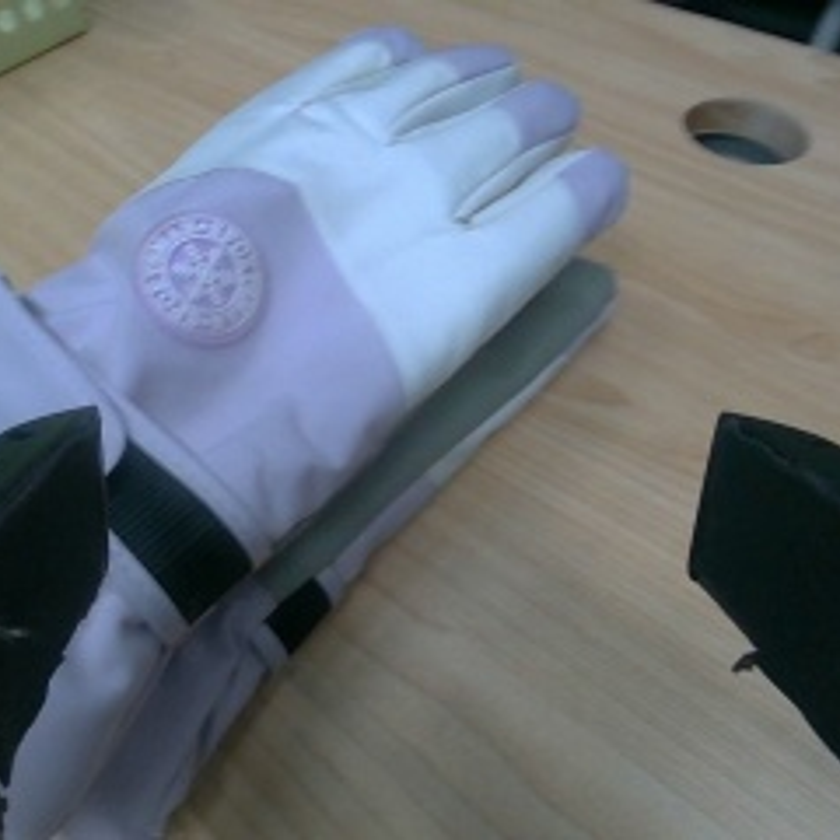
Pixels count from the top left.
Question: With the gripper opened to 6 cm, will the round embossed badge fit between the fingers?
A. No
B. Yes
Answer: B

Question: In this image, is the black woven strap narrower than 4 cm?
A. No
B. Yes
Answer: B

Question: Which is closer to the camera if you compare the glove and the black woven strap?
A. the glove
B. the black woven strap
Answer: B

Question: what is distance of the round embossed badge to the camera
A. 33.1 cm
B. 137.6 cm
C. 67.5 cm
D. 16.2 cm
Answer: D

